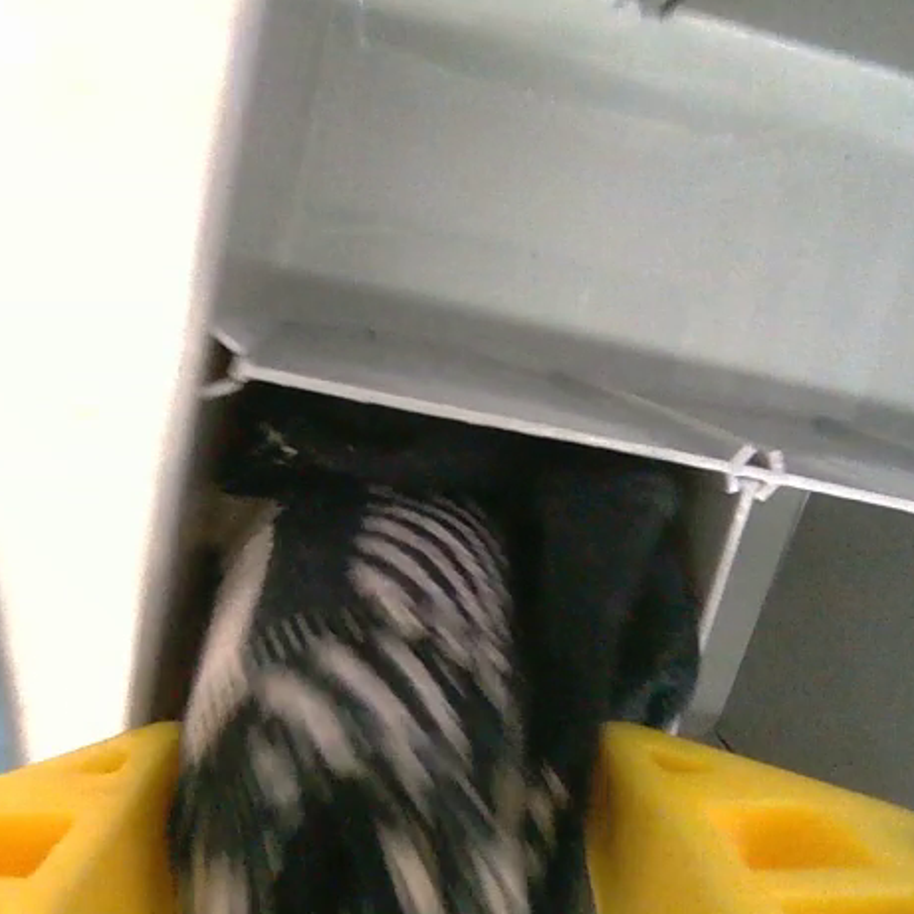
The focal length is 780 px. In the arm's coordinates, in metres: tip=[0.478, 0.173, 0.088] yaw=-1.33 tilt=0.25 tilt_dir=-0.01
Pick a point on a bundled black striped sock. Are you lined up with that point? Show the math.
Bundled black striped sock: at (365, 698)
Going straight down, the gripper lands at: (390, 763)
Error right in the image ≈ -0.003 m
Error up in the image ≈ 0.016 m
Image right, in the arm's axes = (cos(yaw), sin(yaw)) = (cos(-1.33), sin(-1.33)) = (0.238, -0.971)
Image up, in the arm's axes = (-sin(yaw), cos(yaw)) = (0.971, 0.238)
Move = error right × image right + error up × image up = -0.003 × (0.238, -0.971) + 0.016 × (0.971, 0.238) = (0.015, 0.007) m
New position = tip + move = (0.478, 0.173) + (0.015, 0.007) = (0.493, 0.180) m
Length of the move = √(0.015² + 0.007²) = 0.017 m
Lined up (within 0.02 m)? 0.017 < 0.02, so yes
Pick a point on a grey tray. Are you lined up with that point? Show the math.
Grey tray: at (544, 282)
Going straight down, the gripper lands at: (390, 763)
Error right in the image ≈ 0.038 m
Error up in the image ≈ 0.058 m
Image right, in the arm's axes = (cos(yaw), sin(yaw)) = (cos(-1.33), sin(-1.33)) = (0.238, -0.971)
Image up, in the arm's axes = (-sin(yaw), cos(yaw)) = (0.971, 0.238)
Move = error right × image right + error up × image up = 0.038 × (0.238, -0.971) + 0.058 × (0.971, 0.238) = (0.065, -0.023) m
New position = tip + move = (0.478, 0.173) + (0.065, -0.023) = (0.543, 0.150) m
Length of the move = √(0.065² + (-0.023)²) = 0.069 m
Lined up (within 0.02 m)? 0.069 ≥ 0.02, so no
